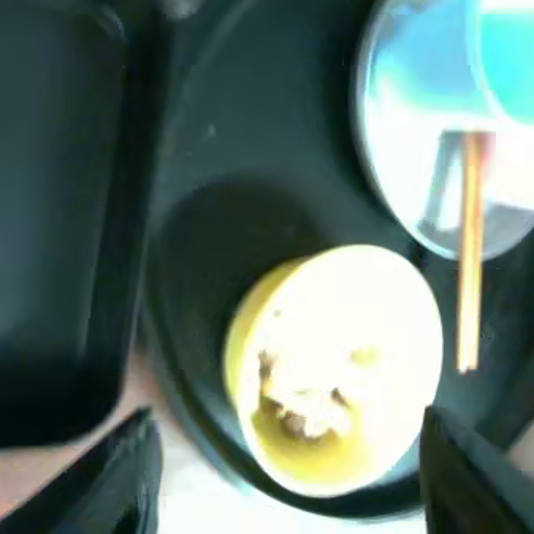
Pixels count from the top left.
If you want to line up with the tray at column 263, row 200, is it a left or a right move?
Left

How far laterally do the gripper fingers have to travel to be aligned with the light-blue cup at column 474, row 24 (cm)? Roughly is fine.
8 centimeters to the right

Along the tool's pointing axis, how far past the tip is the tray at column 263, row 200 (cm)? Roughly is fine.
18 centimeters

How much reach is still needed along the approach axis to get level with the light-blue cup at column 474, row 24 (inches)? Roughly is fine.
7 inches

